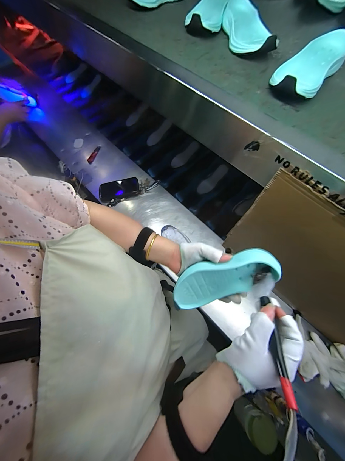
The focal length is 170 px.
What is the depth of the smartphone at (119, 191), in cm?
72.5
